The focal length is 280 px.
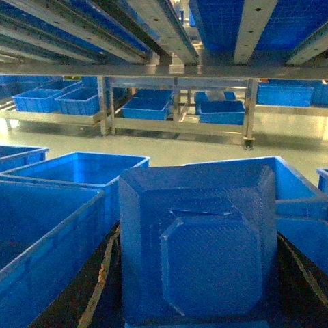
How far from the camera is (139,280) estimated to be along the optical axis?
0.069 m

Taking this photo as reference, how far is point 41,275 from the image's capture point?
1.336ft

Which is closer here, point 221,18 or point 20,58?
point 221,18

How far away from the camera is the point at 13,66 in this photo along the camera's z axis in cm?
104.8

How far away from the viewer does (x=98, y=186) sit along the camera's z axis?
0.677m

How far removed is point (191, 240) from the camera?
0.066m

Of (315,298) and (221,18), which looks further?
(221,18)

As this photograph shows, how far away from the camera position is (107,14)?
0.510m

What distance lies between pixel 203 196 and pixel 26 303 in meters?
0.410

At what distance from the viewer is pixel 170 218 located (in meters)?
0.068

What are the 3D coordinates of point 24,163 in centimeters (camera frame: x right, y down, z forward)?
(-51.5, -0.1, 103.3)

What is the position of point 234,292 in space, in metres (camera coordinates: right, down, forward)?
(0.018, 0.032, 0.068)

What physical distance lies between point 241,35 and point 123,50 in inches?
13.80

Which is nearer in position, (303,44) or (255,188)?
(255,188)

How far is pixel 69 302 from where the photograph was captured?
2.44 inches

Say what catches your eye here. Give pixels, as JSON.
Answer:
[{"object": "empty blue bin", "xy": [14, 254]}]

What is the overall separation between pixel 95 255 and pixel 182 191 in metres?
0.026
